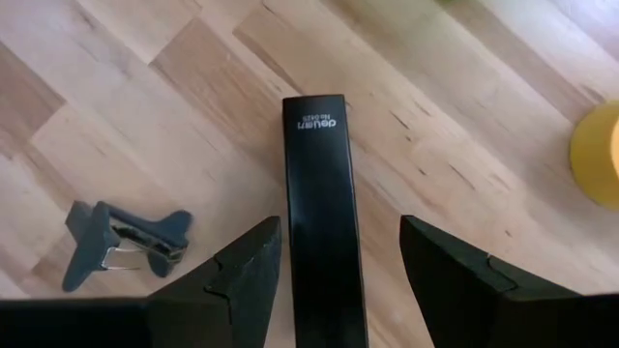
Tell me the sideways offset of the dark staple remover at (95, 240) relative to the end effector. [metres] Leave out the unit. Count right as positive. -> -0.098
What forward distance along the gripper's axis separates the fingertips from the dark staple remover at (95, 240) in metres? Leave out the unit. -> 0.011
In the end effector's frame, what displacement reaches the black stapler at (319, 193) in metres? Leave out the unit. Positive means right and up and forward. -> -0.009, 0.004, 0.021
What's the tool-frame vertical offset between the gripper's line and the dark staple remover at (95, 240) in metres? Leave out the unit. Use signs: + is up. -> -0.013
